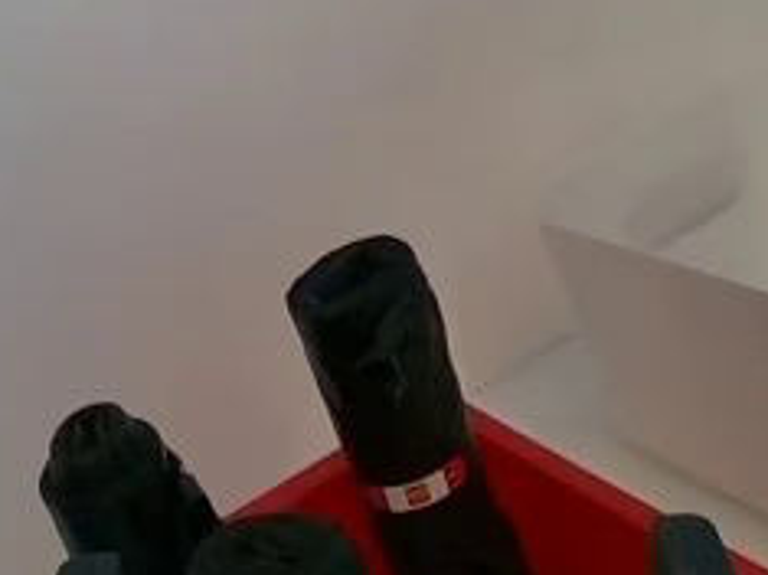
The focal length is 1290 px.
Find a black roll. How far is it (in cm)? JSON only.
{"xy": [364, 305], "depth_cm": 39.2}
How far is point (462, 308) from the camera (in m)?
0.62
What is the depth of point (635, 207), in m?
0.57
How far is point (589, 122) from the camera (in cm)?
63.8
